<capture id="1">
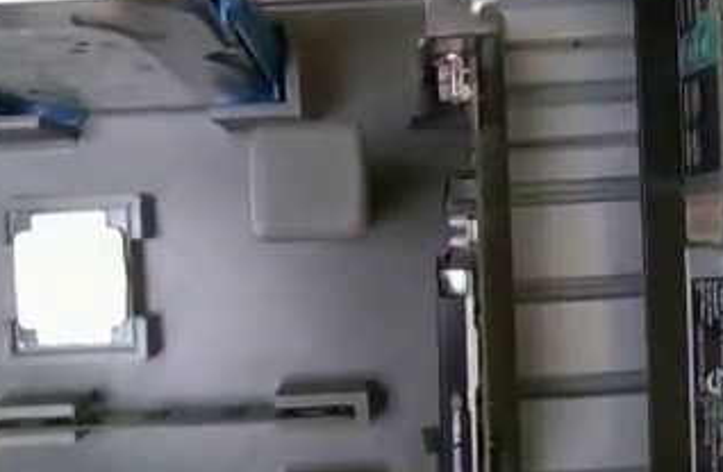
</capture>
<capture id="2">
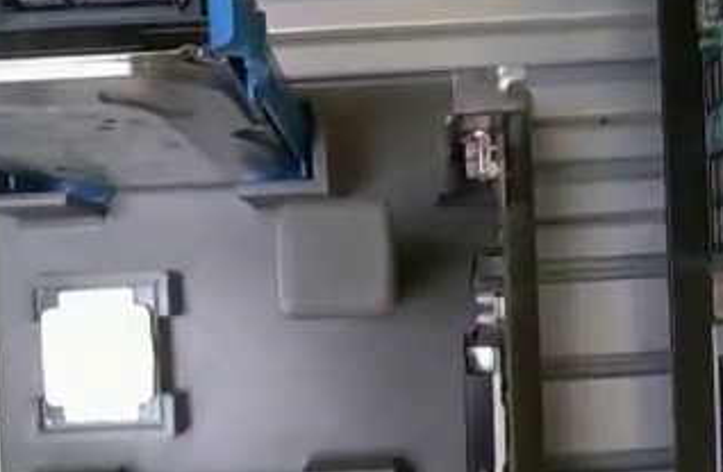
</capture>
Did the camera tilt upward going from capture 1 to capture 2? yes
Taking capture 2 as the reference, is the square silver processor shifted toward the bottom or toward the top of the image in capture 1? toward the top
